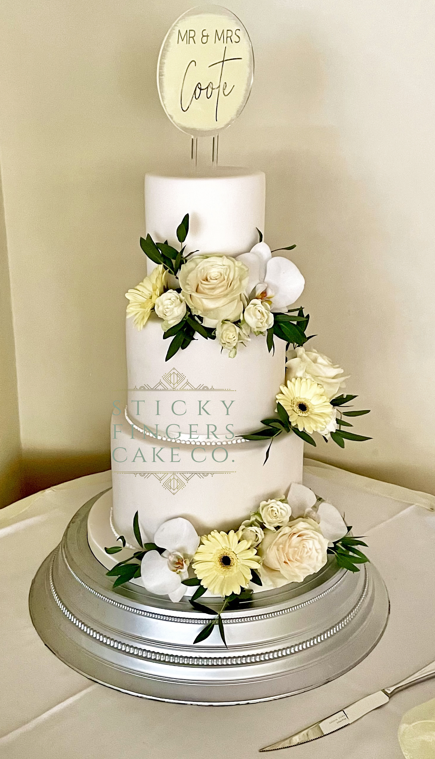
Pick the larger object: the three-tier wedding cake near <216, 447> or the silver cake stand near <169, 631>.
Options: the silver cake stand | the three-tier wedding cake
the three-tier wedding cake

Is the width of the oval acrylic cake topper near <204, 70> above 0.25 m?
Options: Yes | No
No

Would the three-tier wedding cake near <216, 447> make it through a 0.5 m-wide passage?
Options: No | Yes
Yes

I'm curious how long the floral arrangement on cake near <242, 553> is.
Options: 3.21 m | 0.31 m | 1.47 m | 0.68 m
0.31 m

